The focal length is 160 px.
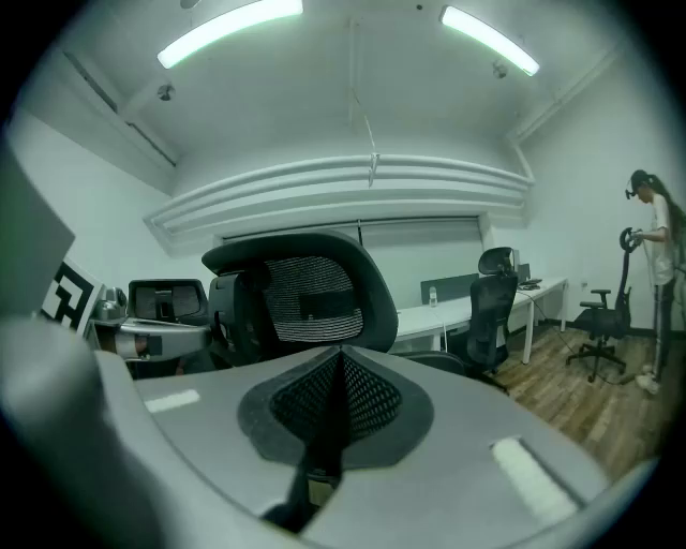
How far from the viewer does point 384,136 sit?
155.1 cm

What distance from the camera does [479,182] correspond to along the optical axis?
4.487ft

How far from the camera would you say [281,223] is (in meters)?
1.764

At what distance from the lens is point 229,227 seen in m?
1.676

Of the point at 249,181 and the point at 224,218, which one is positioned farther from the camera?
the point at 224,218

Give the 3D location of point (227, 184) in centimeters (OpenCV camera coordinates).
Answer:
(-104.0, -77.4, 117.2)

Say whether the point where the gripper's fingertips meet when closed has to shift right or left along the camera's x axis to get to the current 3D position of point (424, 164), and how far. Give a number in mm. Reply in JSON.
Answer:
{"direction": "right", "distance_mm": 724}

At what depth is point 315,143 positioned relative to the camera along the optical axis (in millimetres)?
1522

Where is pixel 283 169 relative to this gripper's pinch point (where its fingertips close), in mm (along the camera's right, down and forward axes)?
(-487, -886, 1056)

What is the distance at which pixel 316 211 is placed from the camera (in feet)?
5.473

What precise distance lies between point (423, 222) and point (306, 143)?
1.679 meters

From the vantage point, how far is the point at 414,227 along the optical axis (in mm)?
1848

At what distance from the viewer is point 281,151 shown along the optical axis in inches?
59.58

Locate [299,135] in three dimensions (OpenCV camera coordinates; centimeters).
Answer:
(-50.3, -154.9, 150.0)

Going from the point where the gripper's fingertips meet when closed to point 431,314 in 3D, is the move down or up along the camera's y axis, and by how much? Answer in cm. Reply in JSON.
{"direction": "down", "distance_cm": 31.0}

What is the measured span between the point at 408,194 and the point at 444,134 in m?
1.100

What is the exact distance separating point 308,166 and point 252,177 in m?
0.502

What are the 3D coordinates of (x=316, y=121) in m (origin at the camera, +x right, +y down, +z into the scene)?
(-0.313, -1.746, 1.481)

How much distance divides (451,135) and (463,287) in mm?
1993

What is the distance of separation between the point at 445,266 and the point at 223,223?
2721mm

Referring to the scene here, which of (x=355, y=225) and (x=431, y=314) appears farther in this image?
(x=355, y=225)

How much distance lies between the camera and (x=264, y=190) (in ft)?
4.495

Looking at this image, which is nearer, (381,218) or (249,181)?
(249,181)

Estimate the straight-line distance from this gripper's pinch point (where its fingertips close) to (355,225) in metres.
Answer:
1.855

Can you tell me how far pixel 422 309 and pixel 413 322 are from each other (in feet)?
1.210
